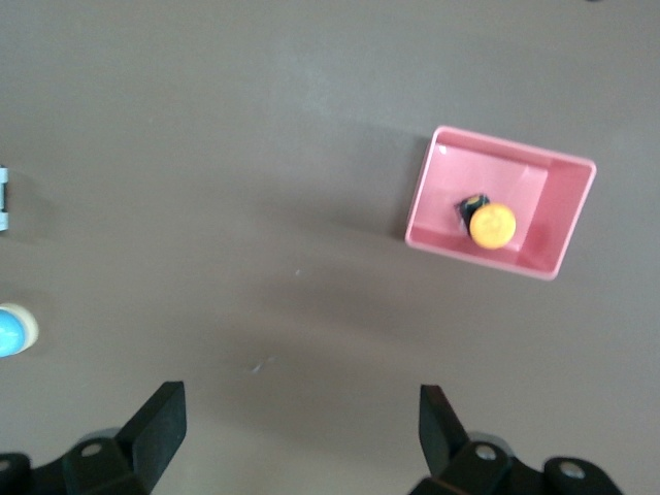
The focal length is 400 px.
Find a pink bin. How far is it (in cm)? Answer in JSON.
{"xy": [543, 185], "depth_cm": 41.3}
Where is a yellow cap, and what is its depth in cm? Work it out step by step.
Pixel: (493, 221)
Endpoints: (469, 226), (515, 226)
Size in pixels = 515 - 469 = 46 px
Actual size ≈ 3.9 cm
Depth = focal length * actual size / size in pixels = 400 * 3.9 / 46 = 33.9 cm
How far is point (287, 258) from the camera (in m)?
0.453
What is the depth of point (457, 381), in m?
0.472
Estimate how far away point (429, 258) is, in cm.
44.1
